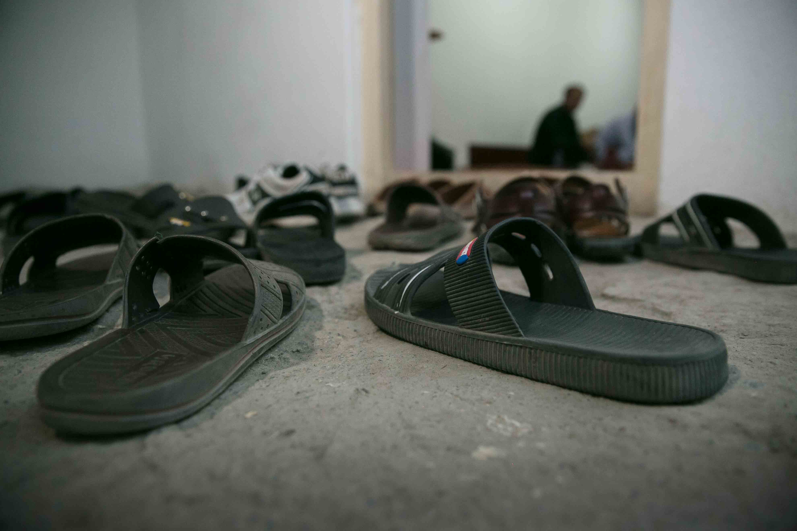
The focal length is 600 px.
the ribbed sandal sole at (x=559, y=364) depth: 40.5 centimetres
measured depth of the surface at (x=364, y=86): 126.5 centimetres
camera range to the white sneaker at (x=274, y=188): 99.4 centimetres
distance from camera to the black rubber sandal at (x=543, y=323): 46.4 centimetres
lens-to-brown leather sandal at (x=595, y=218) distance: 79.0 centimetres
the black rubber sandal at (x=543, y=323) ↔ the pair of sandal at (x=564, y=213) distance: 37.0 centimetres
